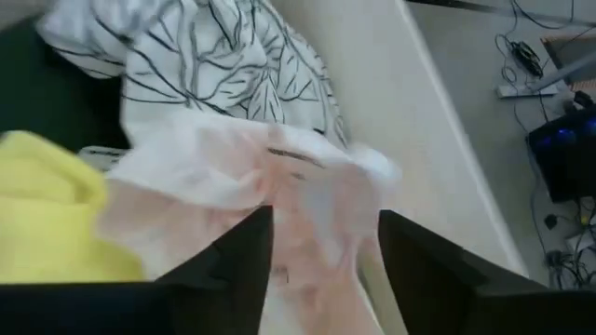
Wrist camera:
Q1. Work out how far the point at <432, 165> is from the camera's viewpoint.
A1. 17.7 cm.

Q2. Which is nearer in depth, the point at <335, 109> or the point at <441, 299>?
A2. The point at <441, 299>.

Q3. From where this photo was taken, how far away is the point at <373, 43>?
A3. 20.3 cm.

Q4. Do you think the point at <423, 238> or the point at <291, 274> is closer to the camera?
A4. The point at <423, 238>.

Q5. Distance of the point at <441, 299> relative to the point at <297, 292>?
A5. 9.8 cm.

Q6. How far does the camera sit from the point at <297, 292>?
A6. 15.3 cm.

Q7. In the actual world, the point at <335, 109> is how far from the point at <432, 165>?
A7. 8.3 cm.

